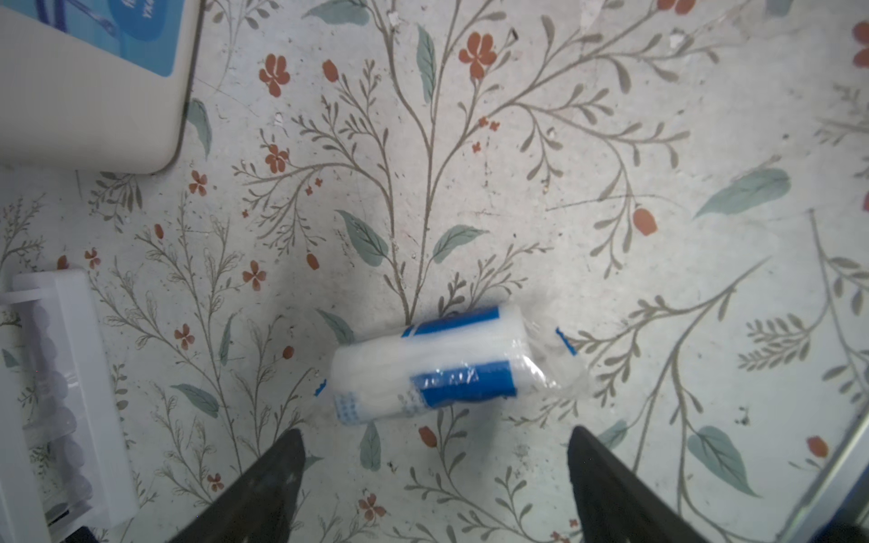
> Do you know how far the fingertips are from the wrapped white-and-blue roll at [423, 367], in cm?
3.0
